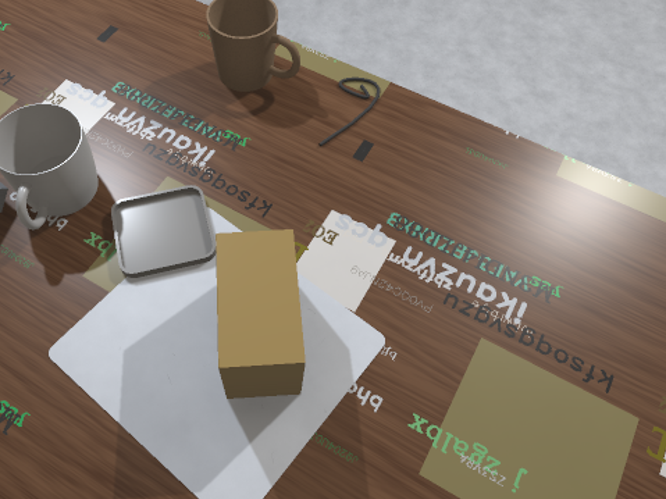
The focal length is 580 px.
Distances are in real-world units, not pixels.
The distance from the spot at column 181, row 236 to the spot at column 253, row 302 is 174 mm.
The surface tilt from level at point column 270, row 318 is 0°.
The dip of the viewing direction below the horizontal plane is 60°.
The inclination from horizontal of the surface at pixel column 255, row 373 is 90°.
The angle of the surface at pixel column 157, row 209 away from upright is 90°.
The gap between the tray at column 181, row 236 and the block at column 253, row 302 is 28 mm.
